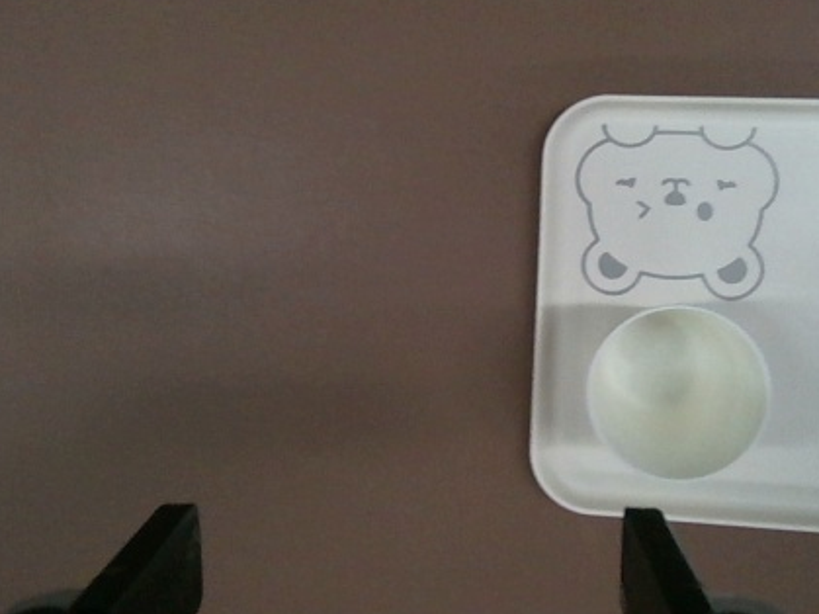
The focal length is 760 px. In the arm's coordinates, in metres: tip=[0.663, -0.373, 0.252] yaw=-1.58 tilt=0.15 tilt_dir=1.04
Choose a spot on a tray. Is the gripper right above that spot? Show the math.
Tray: at (806, 325)
Spot straight below the gripper: (501, 371)
Gap right in the picture ≈ 0.160 m
Gap up in the picture ≈ 0.023 m
Picture right, in the arm's axes = (cos(yaw), sin(yaw)) = (cos(-1.58), sin(-1.58)) = (-0.009, -1.000)
Picture up, in the arm's axes = (-sin(yaw), cos(yaw)) = (1.000, -0.009)
Move = gap right * picture right + gap up * picture up = 0.160 * (-0.009, -1.000) + 0.023 * (1.000, -0.009) = (0.022, -0.160) m
Target = tip + move = (0.663, -0.373) + (0.022, -0.160) = (0.685, -0.533) m
Distance to move = sqrt(0.022^2 + (-0.160)^2) = 0.162 m
Lined up (within 0.02 m)? 0.162 >= 0.02, so no
